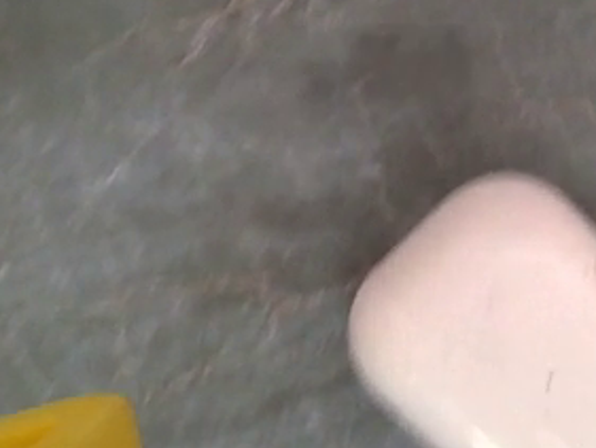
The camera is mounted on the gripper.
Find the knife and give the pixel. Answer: Not found.
Is the surface at [285, 304] nearer the camera than the lone case at [535, 357] is? Answer: No.
How far away from the viewer does the surface at [15, 24] sit (inches)? Answer: 5.9 inches.
